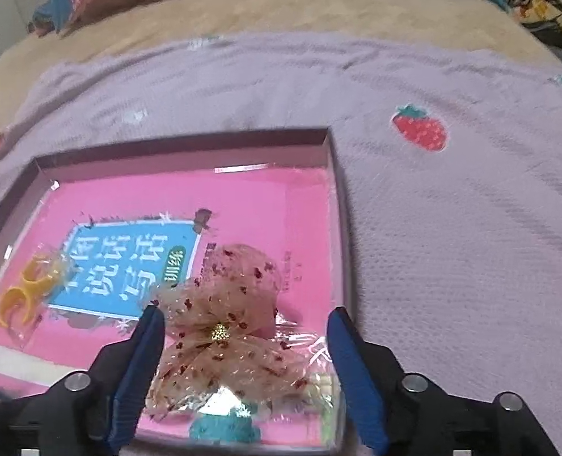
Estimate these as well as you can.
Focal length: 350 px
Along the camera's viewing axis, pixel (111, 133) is 349 millimeters out.
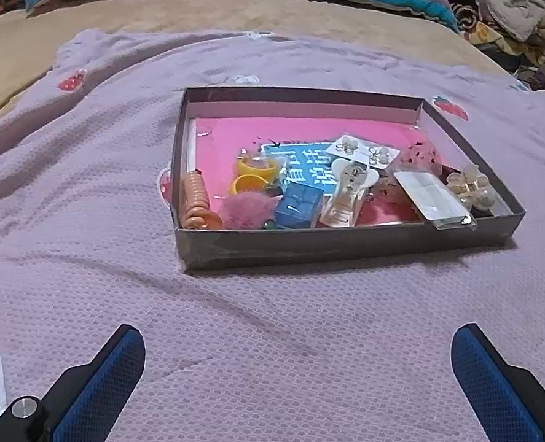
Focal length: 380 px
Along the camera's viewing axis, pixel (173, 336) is 219 millimeters out.
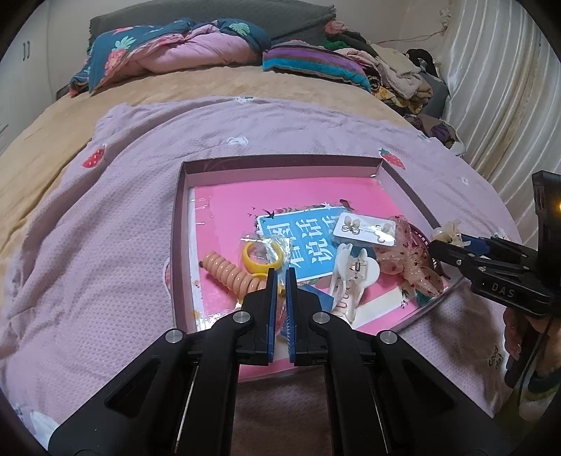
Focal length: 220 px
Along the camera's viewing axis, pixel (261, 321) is 80 millimeters out.
